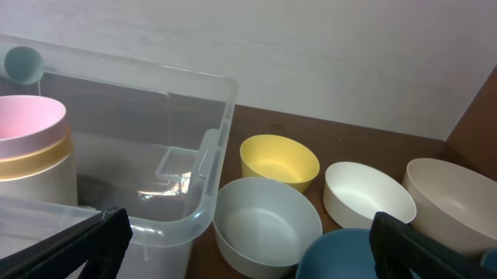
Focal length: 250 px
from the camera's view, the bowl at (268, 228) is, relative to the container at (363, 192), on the left.
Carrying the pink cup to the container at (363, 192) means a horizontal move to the right in the frame.
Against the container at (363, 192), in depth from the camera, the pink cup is closer.
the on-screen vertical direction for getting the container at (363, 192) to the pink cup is up
